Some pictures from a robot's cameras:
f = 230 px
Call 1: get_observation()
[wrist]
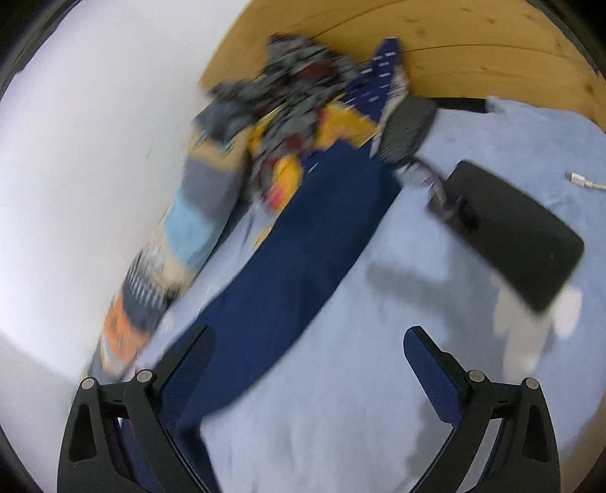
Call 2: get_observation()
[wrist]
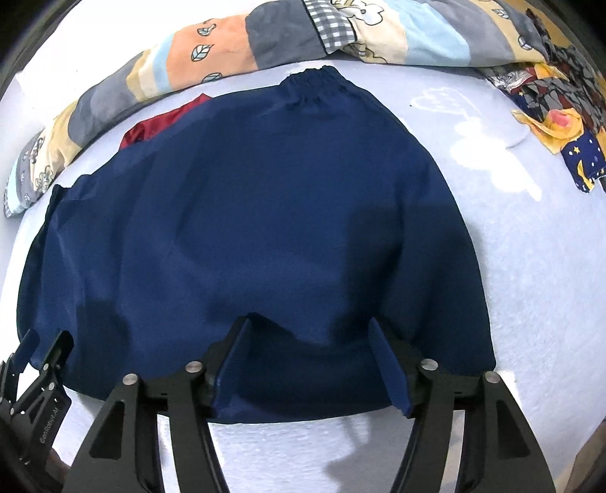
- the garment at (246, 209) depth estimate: 13 cm
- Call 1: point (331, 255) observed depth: 27 cm
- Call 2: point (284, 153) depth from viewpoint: 15 cm
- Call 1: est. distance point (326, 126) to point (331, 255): 17 cm
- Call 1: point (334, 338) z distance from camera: 23 cm
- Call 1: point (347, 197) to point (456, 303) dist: 17 cm
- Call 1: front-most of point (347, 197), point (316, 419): point (316, 419)
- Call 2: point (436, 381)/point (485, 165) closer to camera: point (436, 381)
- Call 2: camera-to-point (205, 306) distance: 12 cm
